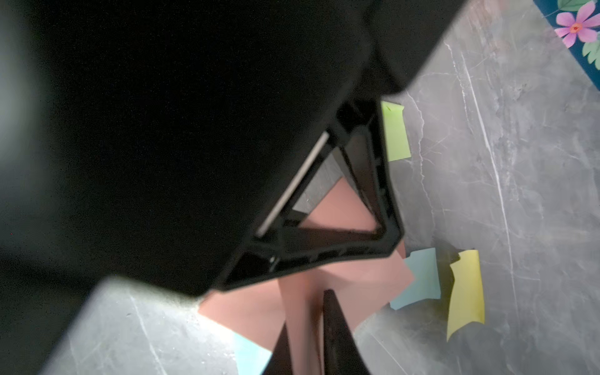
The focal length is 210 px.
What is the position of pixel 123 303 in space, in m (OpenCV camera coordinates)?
(-0.151, 0.092, 0.171)

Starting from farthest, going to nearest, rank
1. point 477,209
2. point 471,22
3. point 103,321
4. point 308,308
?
point 471,22 > point 477,209 > point 103,321 > point 308,308

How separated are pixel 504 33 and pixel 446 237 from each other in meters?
0.29

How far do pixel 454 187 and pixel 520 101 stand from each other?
17.1 cm

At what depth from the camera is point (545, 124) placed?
11.97 inches

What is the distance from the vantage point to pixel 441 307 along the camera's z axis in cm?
23.8

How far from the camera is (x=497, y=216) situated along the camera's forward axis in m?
0.27

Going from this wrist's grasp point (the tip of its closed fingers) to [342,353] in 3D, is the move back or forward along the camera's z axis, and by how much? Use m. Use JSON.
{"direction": "back", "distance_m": 0.033}

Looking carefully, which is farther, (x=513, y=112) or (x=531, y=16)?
(x=531, y=16)

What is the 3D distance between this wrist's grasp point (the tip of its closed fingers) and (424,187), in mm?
207

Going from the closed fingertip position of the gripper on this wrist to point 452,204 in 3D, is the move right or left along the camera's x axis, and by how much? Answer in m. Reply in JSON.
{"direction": "right", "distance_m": 0.170}

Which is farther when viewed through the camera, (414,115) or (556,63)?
(556,63)

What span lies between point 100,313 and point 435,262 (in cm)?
31.9

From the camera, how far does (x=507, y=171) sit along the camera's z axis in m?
0.28

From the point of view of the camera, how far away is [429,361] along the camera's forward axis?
229 millimetres

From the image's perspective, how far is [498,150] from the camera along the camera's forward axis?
27.8cm

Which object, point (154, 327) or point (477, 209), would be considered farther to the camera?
point (477, 209)

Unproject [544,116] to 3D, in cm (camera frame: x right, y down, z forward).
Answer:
(34.3, -9.0, 30.5)

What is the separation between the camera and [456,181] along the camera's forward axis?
258mm

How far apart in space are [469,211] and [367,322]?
17.5 cm

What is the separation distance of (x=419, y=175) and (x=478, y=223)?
0.326 feet

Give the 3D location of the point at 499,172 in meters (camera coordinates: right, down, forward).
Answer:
(0.248, -0.013, 0.275)

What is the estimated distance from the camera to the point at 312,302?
0.286 feet

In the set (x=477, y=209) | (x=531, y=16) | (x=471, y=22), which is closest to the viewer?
(x=477, y=209)

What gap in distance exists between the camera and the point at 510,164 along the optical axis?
28.1cm

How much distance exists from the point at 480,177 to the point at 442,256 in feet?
0.36

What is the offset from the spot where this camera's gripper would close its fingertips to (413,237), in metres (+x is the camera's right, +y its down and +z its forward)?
(0.116, 0.007, 0.142)
